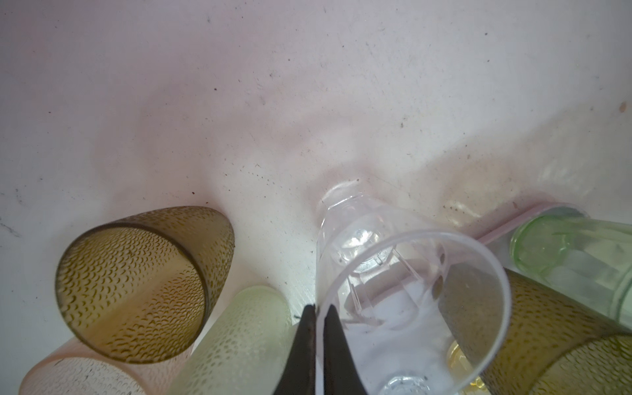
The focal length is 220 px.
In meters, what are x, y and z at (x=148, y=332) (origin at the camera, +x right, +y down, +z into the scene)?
(-0.099, 0.076, 0.130)

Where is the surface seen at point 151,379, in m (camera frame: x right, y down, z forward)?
(-0.092, 0.096, 0.123)

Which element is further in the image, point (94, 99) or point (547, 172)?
point (547, 172)

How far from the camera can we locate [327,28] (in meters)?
0.160

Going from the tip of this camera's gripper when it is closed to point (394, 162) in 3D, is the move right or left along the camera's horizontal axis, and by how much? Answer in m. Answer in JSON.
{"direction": "right", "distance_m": 0.063}

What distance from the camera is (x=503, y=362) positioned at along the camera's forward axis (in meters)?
0.119

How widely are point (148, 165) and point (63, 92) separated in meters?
0.072

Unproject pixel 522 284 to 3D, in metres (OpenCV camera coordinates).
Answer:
(0.130, 0.054, 0.140)

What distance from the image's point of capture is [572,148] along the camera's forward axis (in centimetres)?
18.5

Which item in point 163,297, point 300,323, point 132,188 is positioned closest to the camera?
point 300,323

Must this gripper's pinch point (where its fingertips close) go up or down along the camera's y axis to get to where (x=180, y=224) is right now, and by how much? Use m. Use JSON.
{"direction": "up", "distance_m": 0.036}

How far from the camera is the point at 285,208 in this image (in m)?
0.184

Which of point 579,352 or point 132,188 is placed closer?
point 579,352

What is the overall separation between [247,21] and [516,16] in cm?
19.8

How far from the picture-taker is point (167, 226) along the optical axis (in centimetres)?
11.1

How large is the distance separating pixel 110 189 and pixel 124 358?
0.385 ft

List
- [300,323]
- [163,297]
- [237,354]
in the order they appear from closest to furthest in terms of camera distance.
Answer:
1. [300,323]
2. [237,354]
3. [163,297]

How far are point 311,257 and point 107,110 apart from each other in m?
0.189

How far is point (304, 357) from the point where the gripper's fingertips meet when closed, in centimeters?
2.9

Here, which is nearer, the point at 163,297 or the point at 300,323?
the point at 300,323

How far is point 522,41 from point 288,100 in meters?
0.183

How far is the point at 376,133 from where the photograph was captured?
17.5 centimetres

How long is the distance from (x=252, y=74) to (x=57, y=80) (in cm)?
13.8

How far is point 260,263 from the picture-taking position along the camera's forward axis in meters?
0.193

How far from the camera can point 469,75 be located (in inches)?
6.69

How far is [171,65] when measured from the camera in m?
0.160

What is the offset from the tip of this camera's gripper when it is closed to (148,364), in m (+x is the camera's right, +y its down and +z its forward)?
(-0.094, 0.038, 0.030)
